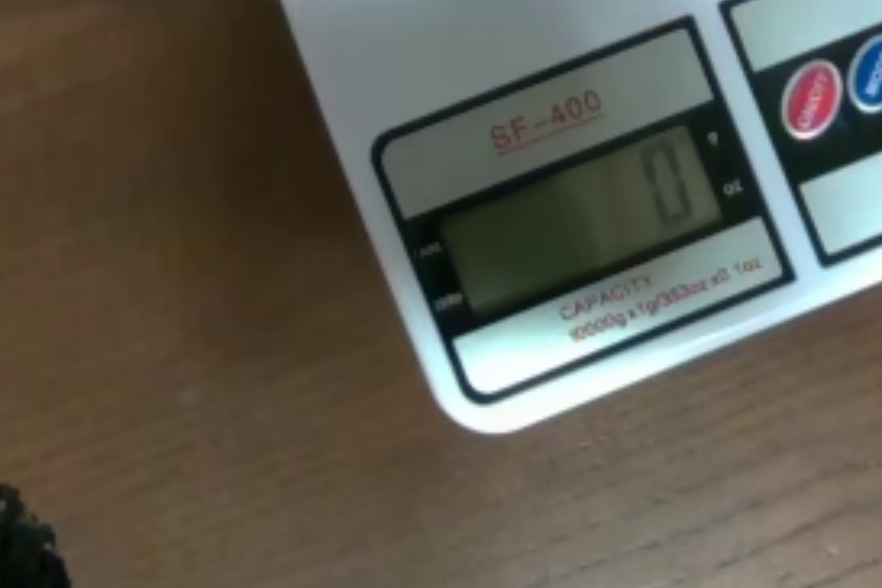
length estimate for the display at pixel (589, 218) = 5.1 centimetres
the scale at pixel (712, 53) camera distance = 20.4 centimetres
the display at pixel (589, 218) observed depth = 20.2 centimetres
